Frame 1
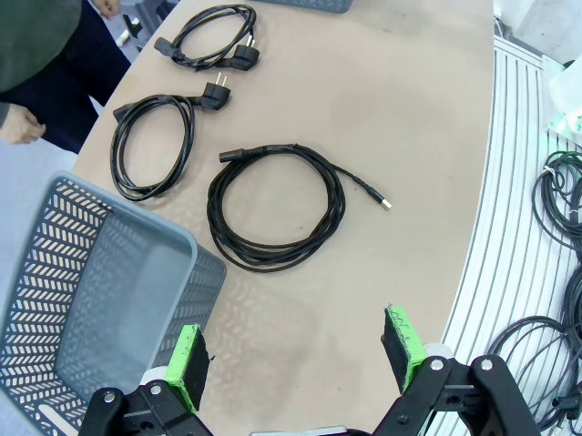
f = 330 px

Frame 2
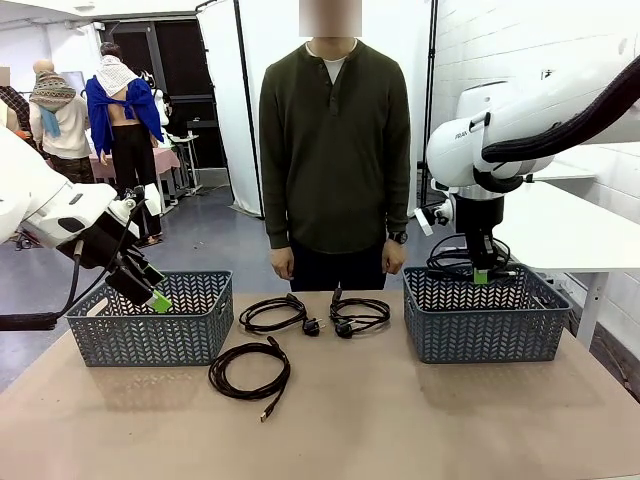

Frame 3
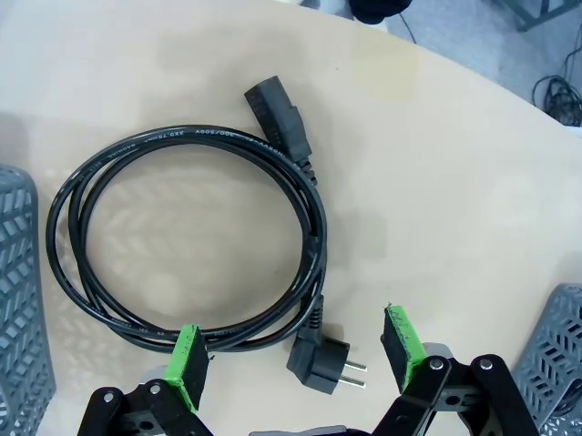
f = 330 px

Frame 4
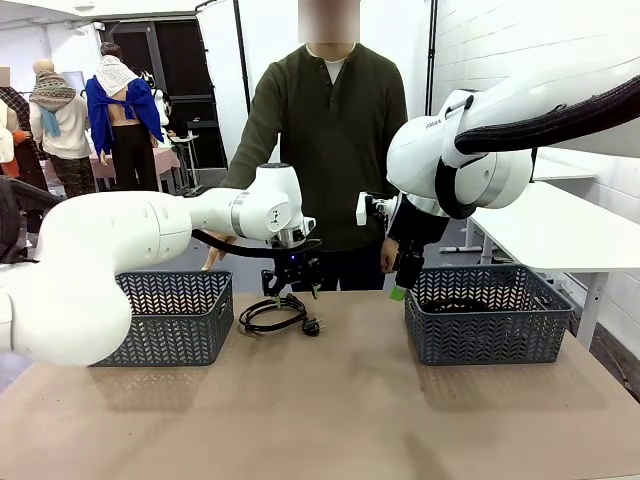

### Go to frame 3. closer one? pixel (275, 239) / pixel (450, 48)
pixel (275, 239)

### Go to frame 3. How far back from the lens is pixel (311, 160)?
0.185 m

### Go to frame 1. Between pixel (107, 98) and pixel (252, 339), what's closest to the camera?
pixel (252, 339)

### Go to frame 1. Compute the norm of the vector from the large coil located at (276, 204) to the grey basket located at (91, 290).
0.291 m

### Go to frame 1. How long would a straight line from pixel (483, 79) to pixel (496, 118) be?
0.178 m

